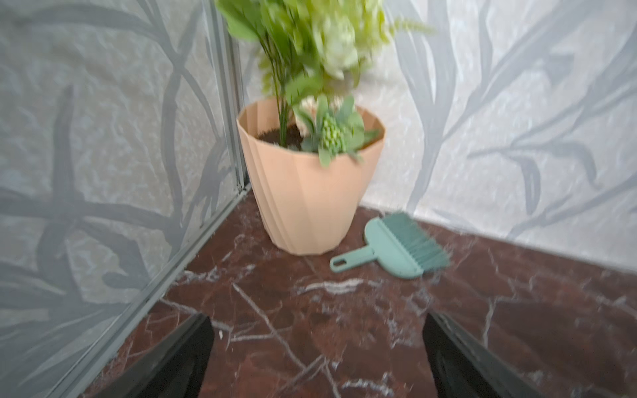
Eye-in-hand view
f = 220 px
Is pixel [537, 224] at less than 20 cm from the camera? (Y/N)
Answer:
N.
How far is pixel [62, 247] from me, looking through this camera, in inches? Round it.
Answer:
Close to 9 in.
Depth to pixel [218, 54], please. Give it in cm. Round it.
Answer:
I'd say 39 cm.
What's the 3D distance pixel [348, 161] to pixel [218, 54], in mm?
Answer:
Looks like 321 mm.
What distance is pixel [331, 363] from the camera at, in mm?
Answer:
Its depth is about 253 mm.
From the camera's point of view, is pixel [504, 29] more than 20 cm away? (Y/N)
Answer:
Y.
